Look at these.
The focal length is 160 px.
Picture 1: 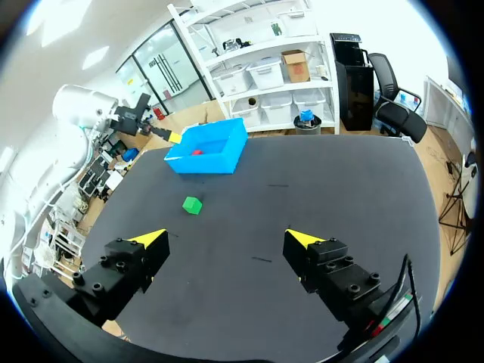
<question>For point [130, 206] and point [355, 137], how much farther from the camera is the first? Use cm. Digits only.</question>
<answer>17.3</answer>
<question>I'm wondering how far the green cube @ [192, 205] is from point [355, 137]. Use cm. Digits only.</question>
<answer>45.3</answer>
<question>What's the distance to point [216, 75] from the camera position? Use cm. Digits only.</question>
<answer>133.1</answer>
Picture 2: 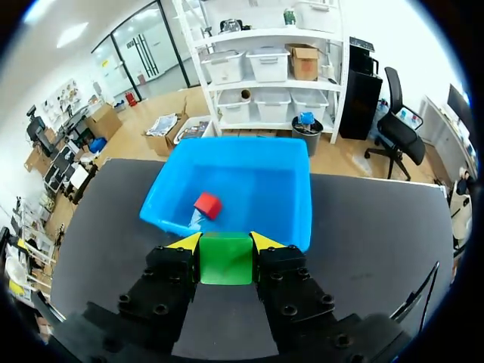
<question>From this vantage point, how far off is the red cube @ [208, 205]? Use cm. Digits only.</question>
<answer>23.5</answer>
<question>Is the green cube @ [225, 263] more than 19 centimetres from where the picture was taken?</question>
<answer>Nope</answer>
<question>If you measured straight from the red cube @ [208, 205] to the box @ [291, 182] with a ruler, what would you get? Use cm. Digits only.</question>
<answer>14.2</answer>
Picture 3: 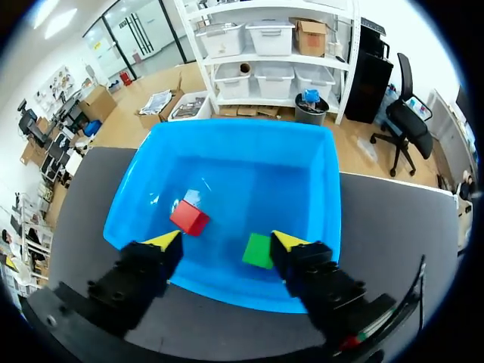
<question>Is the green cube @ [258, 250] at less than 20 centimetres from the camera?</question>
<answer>Yep</answer>
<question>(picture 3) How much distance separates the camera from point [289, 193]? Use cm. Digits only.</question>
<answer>18.4</answer>
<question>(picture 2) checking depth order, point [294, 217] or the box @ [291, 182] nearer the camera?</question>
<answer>point [294, 217]</answer>
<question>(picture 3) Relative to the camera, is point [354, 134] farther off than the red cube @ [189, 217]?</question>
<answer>Yep</answer>
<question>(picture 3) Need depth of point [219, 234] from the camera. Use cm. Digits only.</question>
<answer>17.7</answer>
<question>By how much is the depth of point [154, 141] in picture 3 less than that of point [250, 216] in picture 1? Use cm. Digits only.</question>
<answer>11.1</answer>
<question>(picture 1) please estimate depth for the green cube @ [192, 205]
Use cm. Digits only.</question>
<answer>35.5</answer>
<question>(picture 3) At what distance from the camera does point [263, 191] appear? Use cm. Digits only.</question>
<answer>19.3</answer>
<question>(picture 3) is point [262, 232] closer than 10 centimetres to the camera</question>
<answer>Nope</answer>
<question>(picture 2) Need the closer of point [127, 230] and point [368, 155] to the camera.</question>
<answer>point [127, 230]</answer>
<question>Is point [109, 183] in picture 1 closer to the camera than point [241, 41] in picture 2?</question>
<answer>Nope</answer>
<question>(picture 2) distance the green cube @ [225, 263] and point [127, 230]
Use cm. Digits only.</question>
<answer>28.5</answer>
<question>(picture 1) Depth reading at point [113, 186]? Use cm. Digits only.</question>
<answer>220.6</answer>
